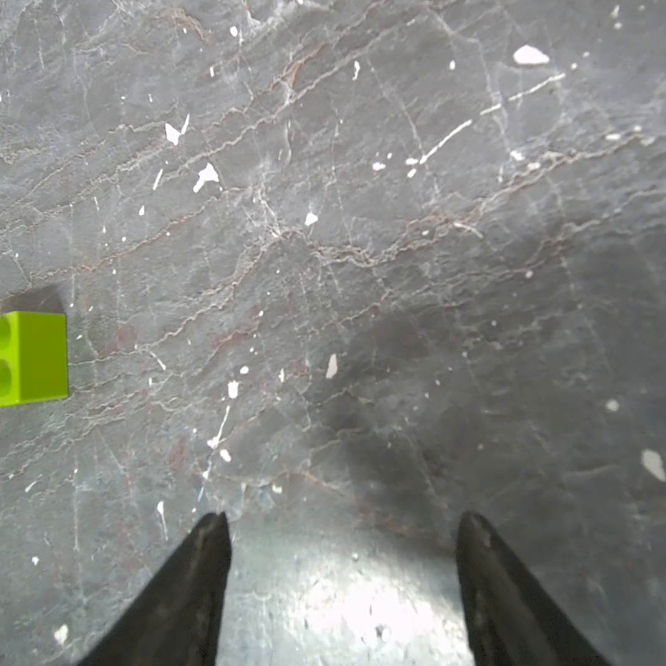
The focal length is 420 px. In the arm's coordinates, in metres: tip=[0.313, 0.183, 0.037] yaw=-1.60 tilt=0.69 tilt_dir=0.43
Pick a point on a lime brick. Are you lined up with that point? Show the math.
Lime brick: pixel (12, 349)
Where the gripper would land if lowered straight down: (382, 495)
Gap right in the image ≈ -0.134 m
Gap up in the image ≈ 0.038 m
Image right, in the arm's axes = (cos(yaw), sin(yaw)) = (cos(-1.60), sin(-1.60)) = (-0.029, -1.000)
Image up, in the arm's axes = (-sin(yaw), cos(yaw)) = (1.000, -0.029)
Move = gap right · image right + gap up · image up = -0.134 · (-0.029, -1.000) + 0.038 · (1.000, -0.029) = (0.042, 0.133) m
Target = tip + move = (0.313, 0.183) + (0.042, 0.133) = (0.355, 0.316) m
Length of the move = √(0.042² + 0.133²) = 0.139 m
Lined up (within 0.02 m)? 0.139 ≥ 0.02, so no
